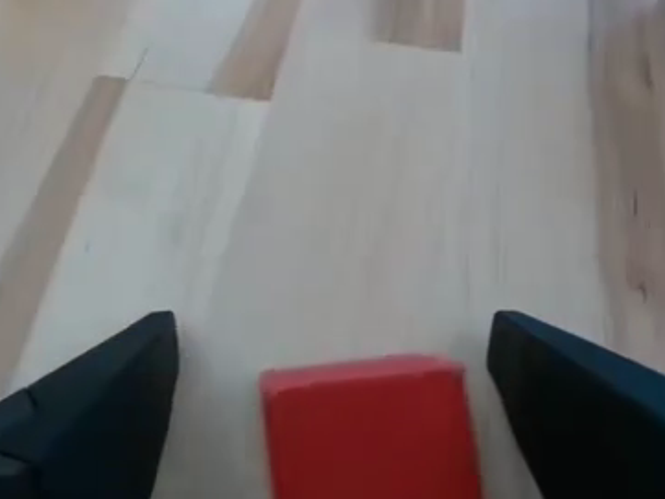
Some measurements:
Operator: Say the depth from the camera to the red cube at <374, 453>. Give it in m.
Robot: It's about 0.086 m away.
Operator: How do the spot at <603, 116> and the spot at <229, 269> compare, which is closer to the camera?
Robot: That would be the spot at <229, 269>.
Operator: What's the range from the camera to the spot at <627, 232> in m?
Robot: Maybe 0.111 m.
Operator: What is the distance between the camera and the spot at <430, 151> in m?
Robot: It's roughly 0.117 m from the lens.
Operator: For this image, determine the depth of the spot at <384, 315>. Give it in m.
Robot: Looks like 0.102 m.
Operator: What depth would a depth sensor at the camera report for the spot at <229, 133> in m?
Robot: 0.116 m from the camera.
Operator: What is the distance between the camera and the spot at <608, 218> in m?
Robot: 0.112 m.
